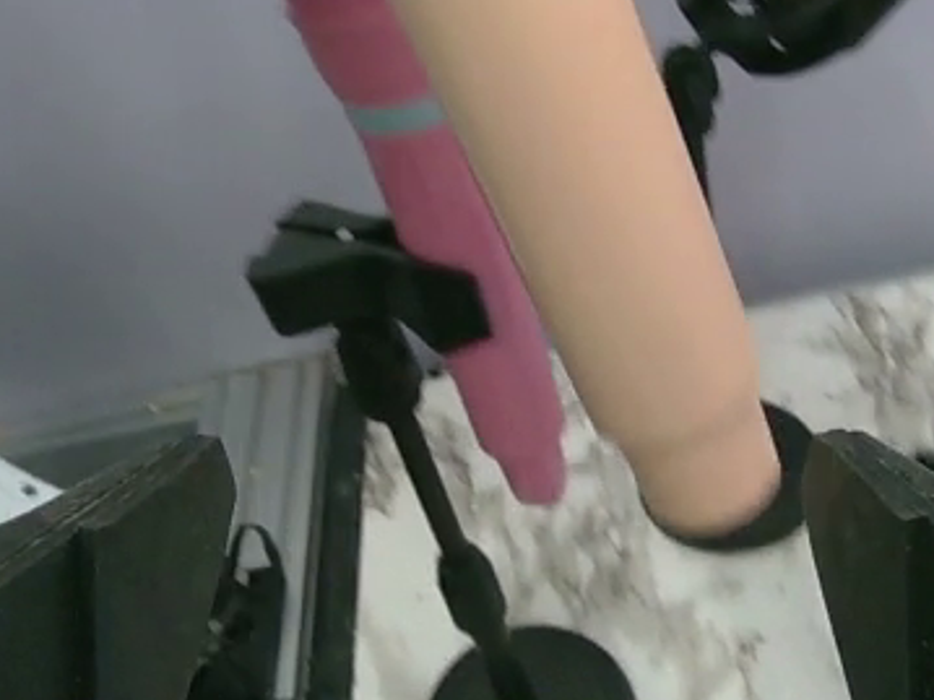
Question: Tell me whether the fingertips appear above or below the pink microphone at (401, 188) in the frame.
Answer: Below

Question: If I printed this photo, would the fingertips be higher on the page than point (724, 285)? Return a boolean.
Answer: False

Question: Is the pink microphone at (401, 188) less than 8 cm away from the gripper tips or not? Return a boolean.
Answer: False

